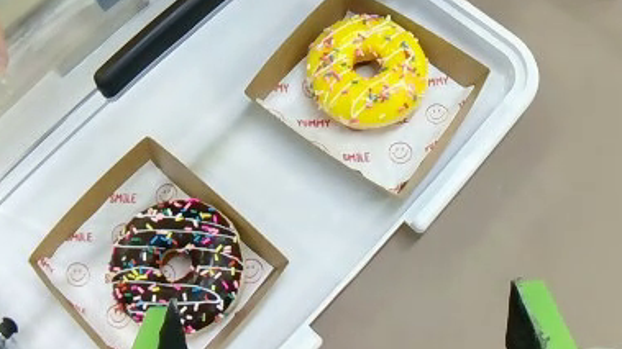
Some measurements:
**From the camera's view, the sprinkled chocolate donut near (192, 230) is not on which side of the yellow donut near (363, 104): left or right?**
Right

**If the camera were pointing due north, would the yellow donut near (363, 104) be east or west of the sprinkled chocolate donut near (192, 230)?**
East

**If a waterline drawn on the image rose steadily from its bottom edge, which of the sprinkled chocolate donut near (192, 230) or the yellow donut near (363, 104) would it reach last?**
The yellow donut

